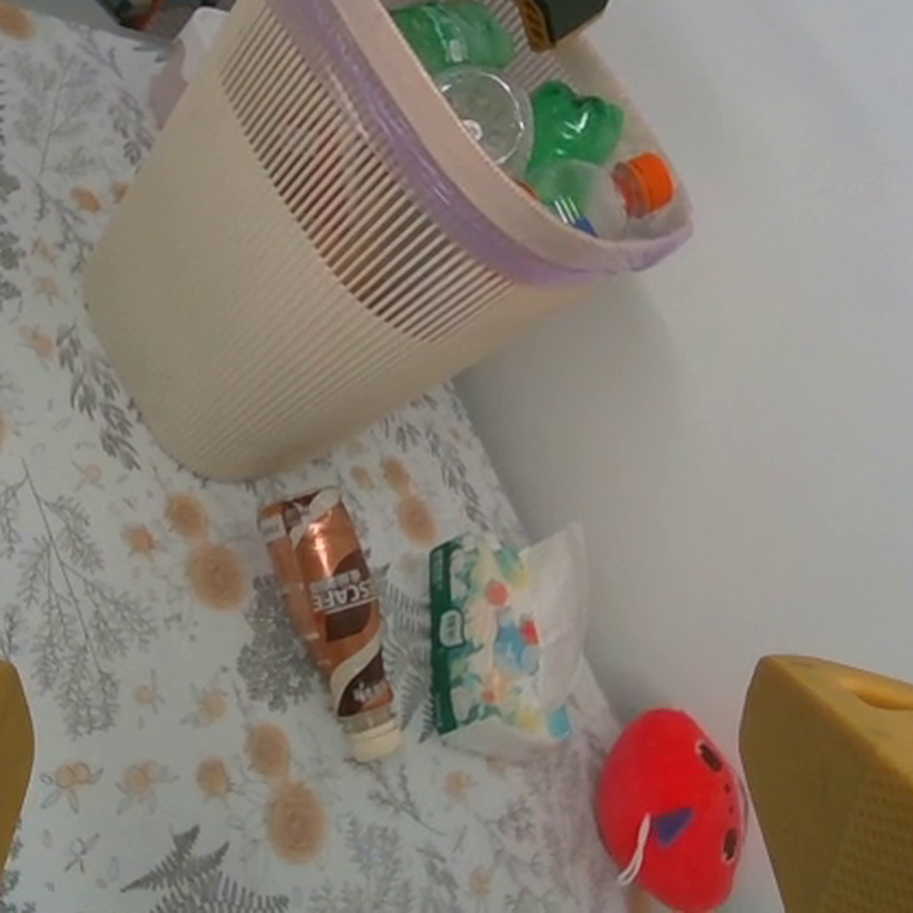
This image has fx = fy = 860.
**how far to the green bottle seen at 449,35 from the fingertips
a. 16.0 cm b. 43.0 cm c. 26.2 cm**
b.

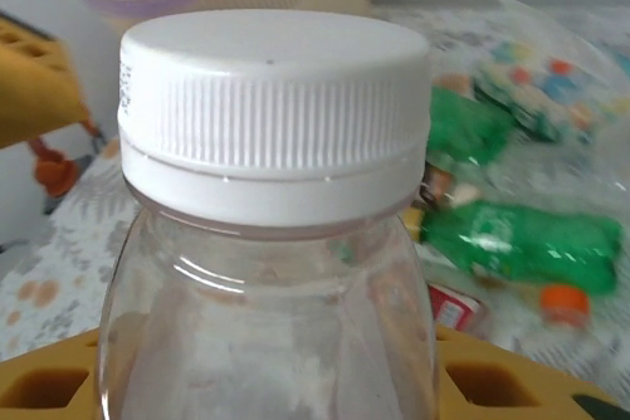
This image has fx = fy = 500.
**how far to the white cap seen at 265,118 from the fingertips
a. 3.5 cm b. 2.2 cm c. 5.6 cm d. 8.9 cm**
c.

